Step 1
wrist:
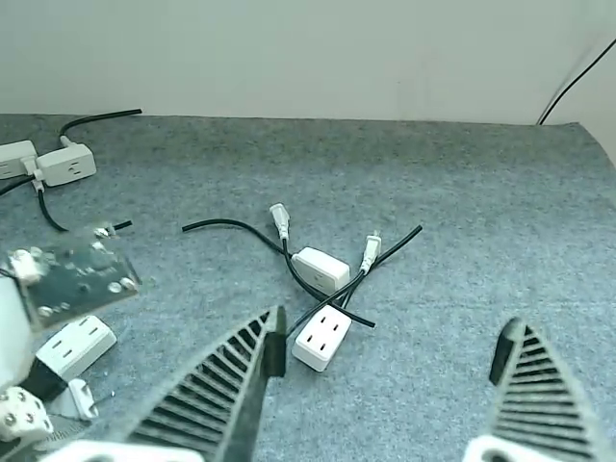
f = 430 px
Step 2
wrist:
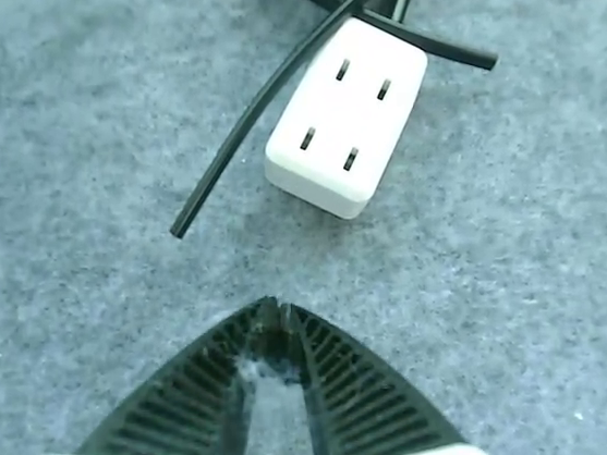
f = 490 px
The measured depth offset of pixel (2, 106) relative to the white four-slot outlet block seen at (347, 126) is 1in.
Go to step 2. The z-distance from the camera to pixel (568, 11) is 6in.
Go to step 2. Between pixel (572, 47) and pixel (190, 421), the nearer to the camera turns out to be pixel (190, 421).
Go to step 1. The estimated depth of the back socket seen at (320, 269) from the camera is 14in.
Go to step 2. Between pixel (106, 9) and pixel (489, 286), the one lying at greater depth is pixel (106, 9).
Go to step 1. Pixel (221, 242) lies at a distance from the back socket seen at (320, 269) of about 4in.
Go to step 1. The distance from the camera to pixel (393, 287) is 15in.
